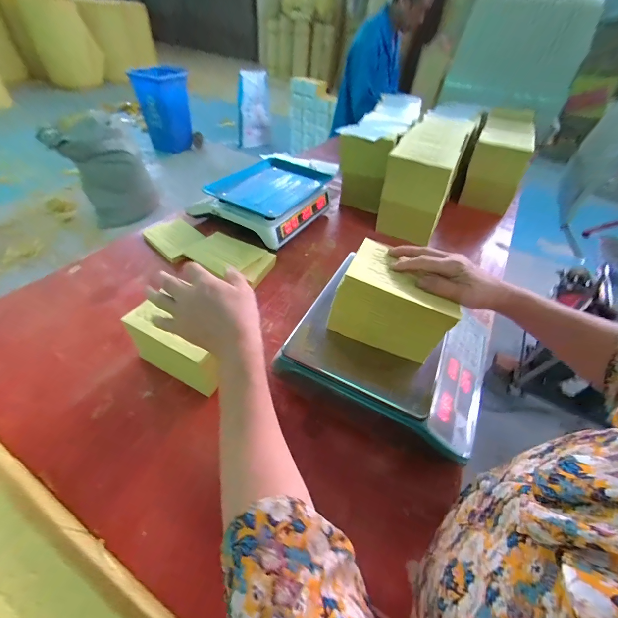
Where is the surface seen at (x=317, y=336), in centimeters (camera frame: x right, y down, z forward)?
(1.4, 4.4, 46.9)

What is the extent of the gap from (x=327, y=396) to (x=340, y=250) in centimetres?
43.5

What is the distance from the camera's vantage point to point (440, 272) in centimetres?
41.2

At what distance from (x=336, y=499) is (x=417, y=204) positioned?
28.51 inches

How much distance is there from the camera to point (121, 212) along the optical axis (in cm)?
217.2

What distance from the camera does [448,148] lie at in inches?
32.65

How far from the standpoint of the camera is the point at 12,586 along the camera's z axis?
9.68 inches

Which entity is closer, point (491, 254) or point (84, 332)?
point (84, 332)

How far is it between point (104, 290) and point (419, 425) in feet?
2.158

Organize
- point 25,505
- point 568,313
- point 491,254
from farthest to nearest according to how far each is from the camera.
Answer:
point 491,254 → point 568,313 → point 25,505

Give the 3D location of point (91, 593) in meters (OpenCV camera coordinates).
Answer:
(-0.181, 0.238, 0.247)

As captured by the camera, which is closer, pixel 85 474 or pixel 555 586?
pixel 555 586

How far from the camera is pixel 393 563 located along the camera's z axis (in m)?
0.375

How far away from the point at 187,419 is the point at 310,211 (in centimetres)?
61.4

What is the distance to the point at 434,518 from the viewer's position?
0.402 m

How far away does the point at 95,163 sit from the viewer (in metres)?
1.888

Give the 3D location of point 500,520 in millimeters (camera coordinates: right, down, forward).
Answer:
(143, 157, 220)

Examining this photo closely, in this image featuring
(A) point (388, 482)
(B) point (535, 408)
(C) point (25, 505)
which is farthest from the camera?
(B) point (535, 408)

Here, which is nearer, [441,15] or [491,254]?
[491,254]

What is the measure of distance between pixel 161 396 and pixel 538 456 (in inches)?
19.65

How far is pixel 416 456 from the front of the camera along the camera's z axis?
450 millimetres

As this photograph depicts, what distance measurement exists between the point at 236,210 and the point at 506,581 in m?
0.753

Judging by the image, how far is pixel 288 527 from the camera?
22.6 cm
